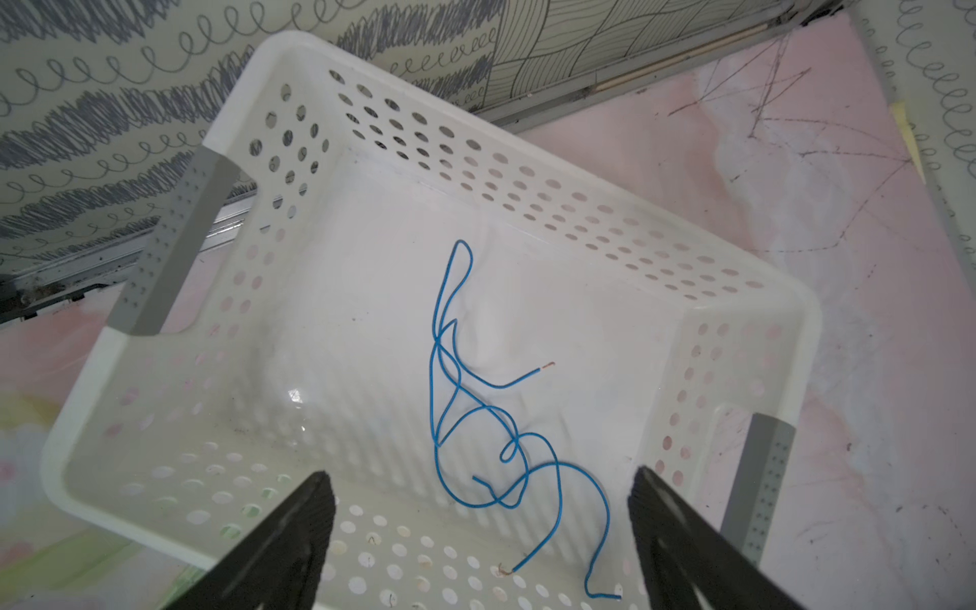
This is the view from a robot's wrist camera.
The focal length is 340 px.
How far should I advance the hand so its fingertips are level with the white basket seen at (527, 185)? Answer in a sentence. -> The remaining forward travel before the fingers are even with the white basket seen at (527, 185) is 130 millimetres.
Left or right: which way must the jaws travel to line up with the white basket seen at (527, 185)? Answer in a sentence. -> In this image, the white basket seen at (527, 185) sits on the gripper's right.
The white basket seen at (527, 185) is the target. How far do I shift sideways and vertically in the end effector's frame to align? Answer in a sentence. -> In the tool frame, pointing the fingers straight at the white basket seen at (527, 185) calls for a shift of 25 millimetres to the right and 54 millimetres up.
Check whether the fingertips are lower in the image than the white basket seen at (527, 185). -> Yes.
